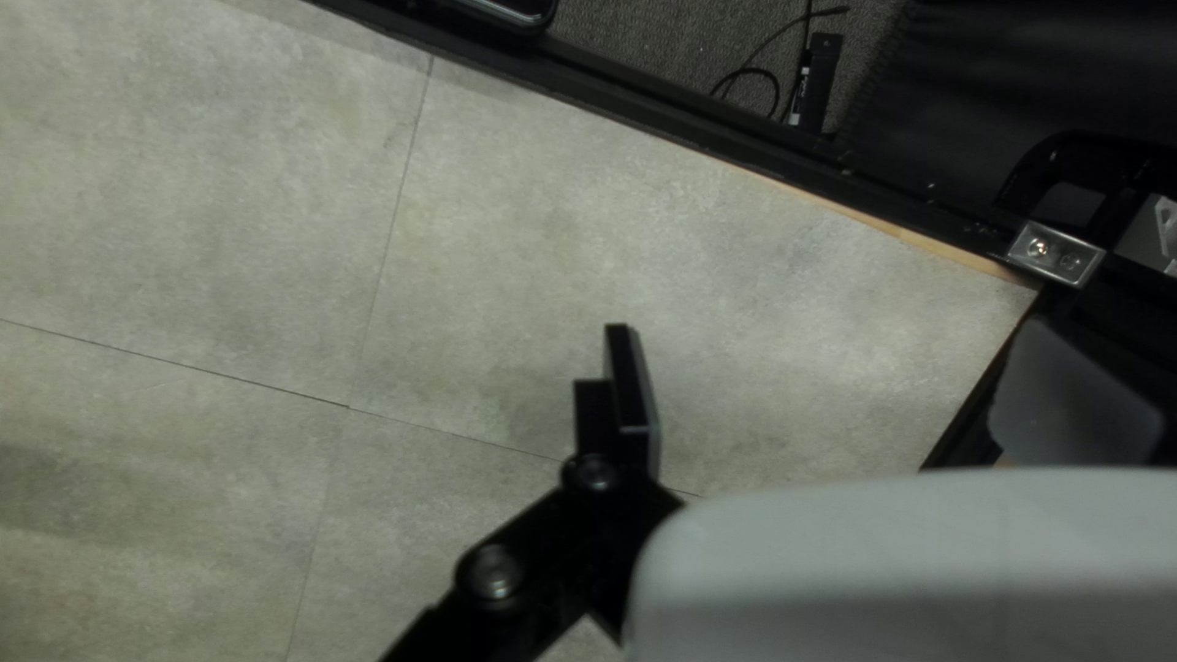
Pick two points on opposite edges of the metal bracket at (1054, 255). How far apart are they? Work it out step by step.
True size ≈ 2.0 cm
Edges: (1046, 276), (1064, 233)
Apparent size = √((1064 - 1046)² + (276 - 233)²) = 47 px
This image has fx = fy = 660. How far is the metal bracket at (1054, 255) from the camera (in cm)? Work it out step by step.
Distance from the camera = focal length × true size / apparent size = 660 × 2.0 / 47 = 28.1 cm
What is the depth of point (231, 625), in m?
0.377
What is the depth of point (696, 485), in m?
0.355
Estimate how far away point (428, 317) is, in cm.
30.3
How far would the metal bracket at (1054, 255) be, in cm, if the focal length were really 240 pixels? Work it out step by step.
Distance from the camera = focal length × true size / apparent size = 240 × 2.0 / 47 = 10.2 cm
